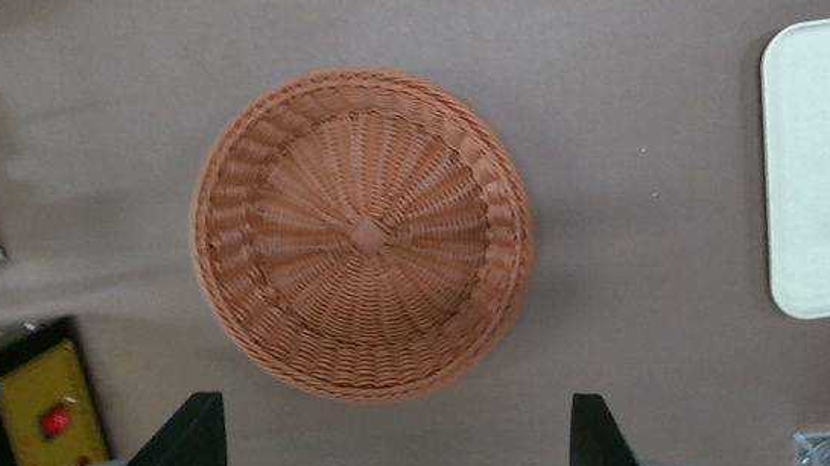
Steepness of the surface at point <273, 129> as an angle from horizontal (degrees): 54
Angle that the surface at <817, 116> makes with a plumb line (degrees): 90
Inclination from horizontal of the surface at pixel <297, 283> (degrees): 3
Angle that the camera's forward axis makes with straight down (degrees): 14
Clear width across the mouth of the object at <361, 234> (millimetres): 274
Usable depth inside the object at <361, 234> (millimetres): 44
